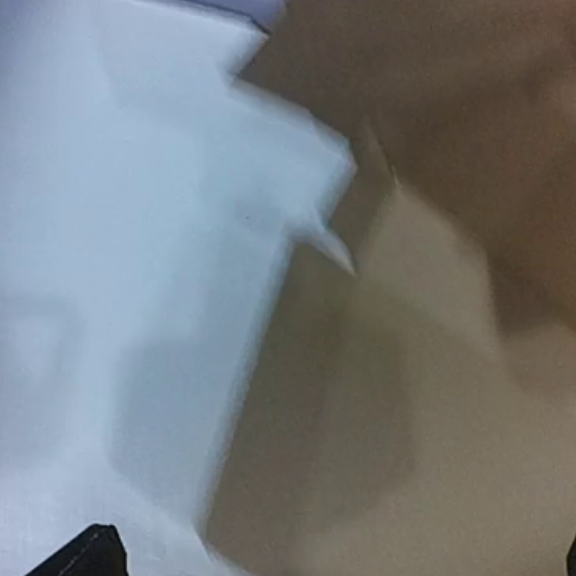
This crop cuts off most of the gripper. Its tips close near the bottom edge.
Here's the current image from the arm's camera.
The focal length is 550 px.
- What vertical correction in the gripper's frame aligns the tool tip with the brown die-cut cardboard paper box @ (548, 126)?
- Go 4.8 centimetres up.
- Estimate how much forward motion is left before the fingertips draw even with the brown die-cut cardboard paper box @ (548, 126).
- Looks like 22.8 centimetres.
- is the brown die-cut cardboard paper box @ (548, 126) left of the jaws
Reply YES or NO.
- NO
